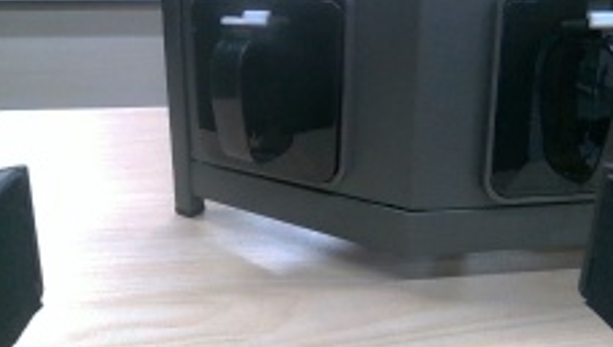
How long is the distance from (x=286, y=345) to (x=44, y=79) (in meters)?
1.50

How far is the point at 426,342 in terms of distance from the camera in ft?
0.82

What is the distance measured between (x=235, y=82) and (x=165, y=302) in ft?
0.35

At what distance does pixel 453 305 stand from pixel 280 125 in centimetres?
11.7

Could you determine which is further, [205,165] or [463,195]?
[205,165]

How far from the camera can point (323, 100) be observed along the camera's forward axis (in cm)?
27.8

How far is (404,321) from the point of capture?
26.7 cm

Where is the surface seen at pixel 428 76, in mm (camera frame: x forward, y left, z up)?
(254, -52, 42)

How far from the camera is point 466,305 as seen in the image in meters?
0.28

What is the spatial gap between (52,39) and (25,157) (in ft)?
3.85

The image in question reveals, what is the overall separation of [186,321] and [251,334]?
0.099ft

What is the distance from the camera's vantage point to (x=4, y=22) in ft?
4.75

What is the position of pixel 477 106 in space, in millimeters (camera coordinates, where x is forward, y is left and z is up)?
(263, -74, 30)

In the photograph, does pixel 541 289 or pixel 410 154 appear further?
pixel 541 289

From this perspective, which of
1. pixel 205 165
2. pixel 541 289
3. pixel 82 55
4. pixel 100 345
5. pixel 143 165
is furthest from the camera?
pixel 82 55

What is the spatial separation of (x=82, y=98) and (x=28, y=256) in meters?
1.60

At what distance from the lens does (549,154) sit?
27.1 cm

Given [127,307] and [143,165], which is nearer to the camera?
[127,307]

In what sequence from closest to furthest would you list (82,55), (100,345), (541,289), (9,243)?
1. (9,243)
2. (100,345)
3. (541,289)
4. (82,55)

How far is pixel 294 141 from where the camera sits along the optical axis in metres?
0.29

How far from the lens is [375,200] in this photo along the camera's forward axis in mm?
282

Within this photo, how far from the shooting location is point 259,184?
315 mm

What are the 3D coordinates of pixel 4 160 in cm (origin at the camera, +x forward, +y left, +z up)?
(46.0, 24.9, 1.1)
